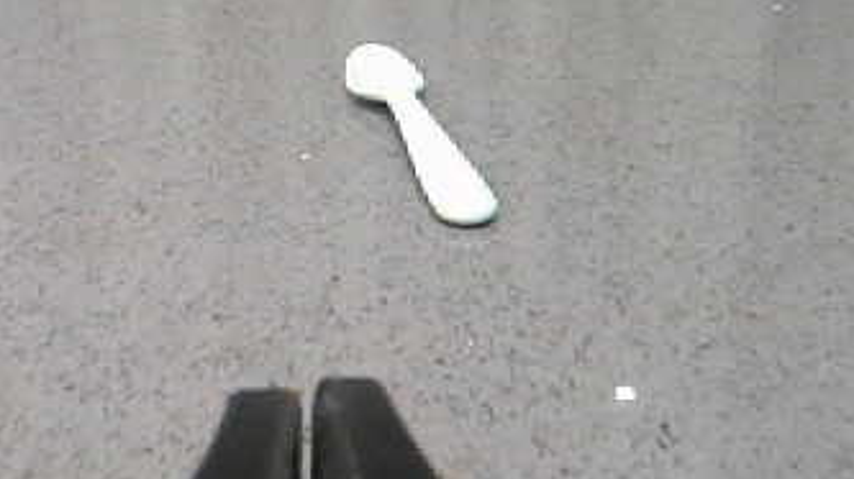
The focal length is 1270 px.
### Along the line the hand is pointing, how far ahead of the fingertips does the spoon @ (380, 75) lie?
409 millimeters

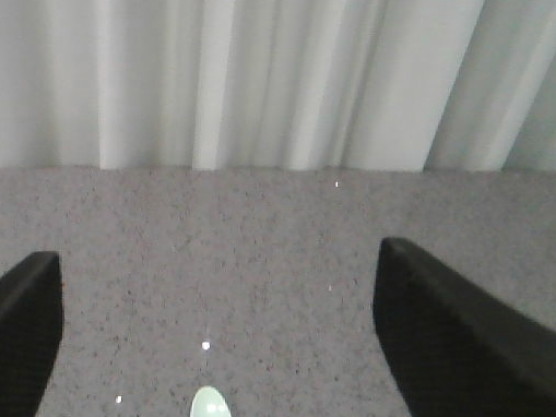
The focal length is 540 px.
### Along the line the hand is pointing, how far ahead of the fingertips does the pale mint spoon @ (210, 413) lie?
216 millimeters

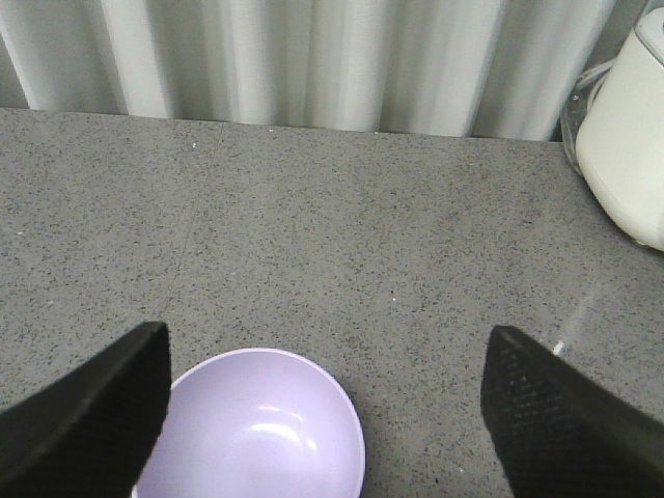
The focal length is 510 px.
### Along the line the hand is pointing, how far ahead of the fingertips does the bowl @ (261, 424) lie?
188 millimeters

